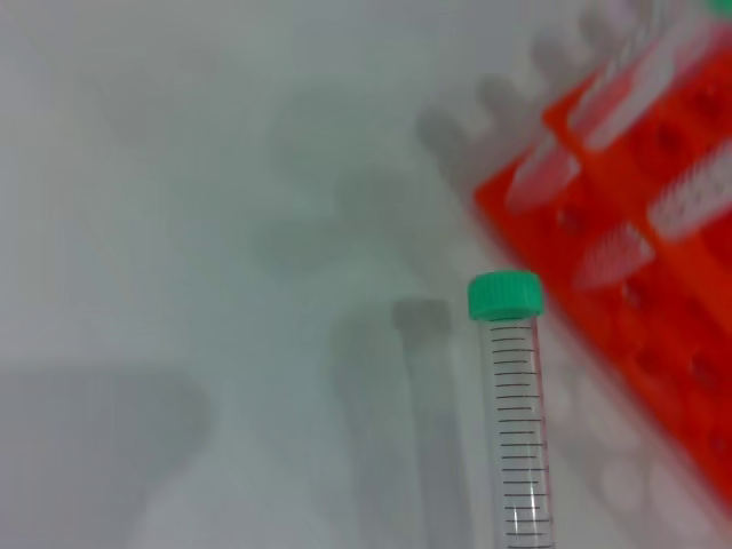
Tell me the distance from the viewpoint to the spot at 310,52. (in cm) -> 25.5
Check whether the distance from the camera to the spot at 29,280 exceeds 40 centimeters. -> no
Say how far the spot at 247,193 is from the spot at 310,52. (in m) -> 0.066
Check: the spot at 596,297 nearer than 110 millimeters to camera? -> no
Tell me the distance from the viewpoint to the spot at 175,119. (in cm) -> 22.5
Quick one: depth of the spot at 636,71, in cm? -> 18.7
